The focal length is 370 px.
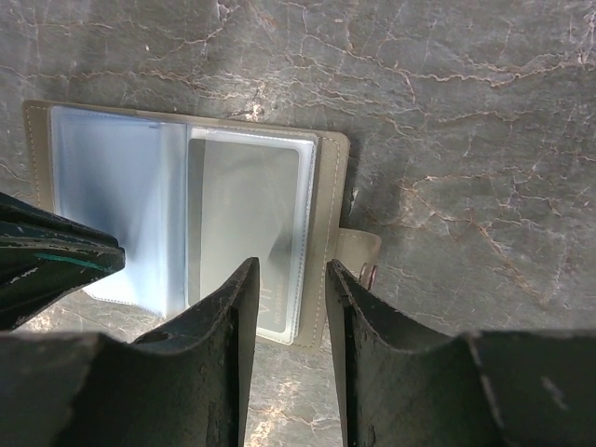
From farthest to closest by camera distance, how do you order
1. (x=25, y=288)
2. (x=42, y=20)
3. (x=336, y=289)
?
(x=42, y=20)
(x=25, y=288)
(x=336, y=289)

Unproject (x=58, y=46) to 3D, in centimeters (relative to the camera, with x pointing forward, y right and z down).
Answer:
(17.3, -11.4, -8.5)

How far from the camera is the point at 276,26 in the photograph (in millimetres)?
153

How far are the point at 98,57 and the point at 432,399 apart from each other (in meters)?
0.20

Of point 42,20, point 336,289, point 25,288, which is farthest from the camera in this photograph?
point 42,20

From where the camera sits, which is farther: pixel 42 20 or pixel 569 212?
pixel 42 20

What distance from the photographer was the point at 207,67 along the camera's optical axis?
16.3cm

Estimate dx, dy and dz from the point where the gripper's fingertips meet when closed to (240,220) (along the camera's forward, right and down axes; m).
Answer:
(0.019, -0.023, -0.020)

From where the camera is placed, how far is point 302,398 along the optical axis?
0.650ft

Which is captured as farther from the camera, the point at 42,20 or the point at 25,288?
the point at 42,20

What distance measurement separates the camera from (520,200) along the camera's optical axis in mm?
153

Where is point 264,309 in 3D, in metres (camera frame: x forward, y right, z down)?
(0.176, -0.015, 0.041)

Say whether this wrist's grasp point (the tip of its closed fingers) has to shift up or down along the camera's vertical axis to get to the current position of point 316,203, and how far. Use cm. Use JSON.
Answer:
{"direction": "up", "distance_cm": 2.7}

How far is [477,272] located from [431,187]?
4.4 centimetres

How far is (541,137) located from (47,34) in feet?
0.74

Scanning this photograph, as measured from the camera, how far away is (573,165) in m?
0.15

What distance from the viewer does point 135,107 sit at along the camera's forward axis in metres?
0.17

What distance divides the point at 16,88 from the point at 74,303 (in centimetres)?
11.9

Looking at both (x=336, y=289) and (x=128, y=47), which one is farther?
(x=128, y=47)

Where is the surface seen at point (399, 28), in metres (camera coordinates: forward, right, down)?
(0.145, 0.041, -0.079)

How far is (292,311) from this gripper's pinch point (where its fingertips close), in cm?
3.3

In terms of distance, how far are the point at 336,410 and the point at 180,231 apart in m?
0.13

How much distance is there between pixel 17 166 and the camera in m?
0.19

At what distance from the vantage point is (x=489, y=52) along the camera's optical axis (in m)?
0.14

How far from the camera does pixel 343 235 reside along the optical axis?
0.542 ft

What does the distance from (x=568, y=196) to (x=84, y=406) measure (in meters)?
0.18

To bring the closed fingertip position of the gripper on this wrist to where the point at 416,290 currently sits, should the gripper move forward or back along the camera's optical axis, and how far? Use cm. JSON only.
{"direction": "forward", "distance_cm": 2.2}
